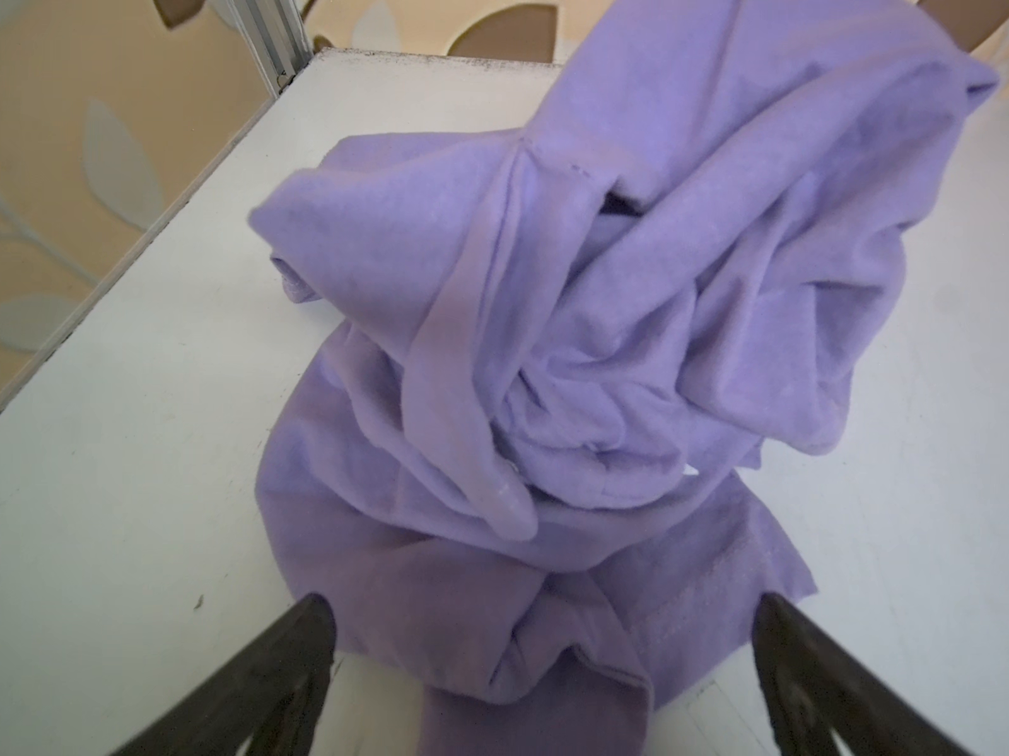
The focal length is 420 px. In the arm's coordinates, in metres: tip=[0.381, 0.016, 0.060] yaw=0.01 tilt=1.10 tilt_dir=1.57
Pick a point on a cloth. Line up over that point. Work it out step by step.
Cloth: pixel (611, 285)
Where the gripper would land: (539, 637)
Offset right in the picture ≈ 0.018 m
Offset up in the picture ≈ 0.069 m
Picture right, in the arm's axes = (cos(yaw), sin(yaw)) = (cos(0.01), sin(0.01)) = (1.000, 0.010)
Picture up, in the arm's axes = (-sin(yaw), cos(yaw)) = (-0.010, 1.000)
Move = offset right * picture right + offset up * picture up = 0.018 * (1.000, 0.010) + 0.069 * (-0.010, 1.000) = (0.017, 0.069) m
Target = tip + move = (0.381, 0.016) + (0.017, 0.069) = (0.398, 0.085) m
Length of the move = sqrt(0.017^2 + 0.069^2) = 0.071 m
Lined up before the move (within 0.02 m)? 0.071 >= 0.02, so no
